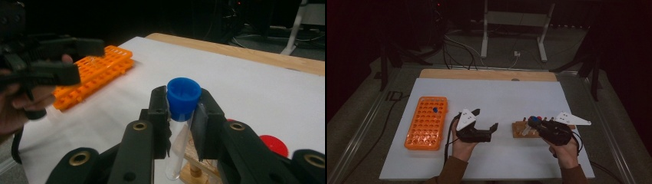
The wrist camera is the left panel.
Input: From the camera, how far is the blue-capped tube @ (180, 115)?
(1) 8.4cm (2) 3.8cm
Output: 1
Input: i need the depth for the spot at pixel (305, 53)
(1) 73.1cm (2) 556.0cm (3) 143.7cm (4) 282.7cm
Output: 3
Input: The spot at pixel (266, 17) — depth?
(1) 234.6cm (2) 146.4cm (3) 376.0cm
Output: 2
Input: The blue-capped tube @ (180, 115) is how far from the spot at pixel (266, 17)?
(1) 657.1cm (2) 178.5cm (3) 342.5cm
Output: 2
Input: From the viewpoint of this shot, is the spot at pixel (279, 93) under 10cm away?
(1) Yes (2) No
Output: 2
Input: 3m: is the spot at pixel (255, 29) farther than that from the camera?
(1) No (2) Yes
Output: 1
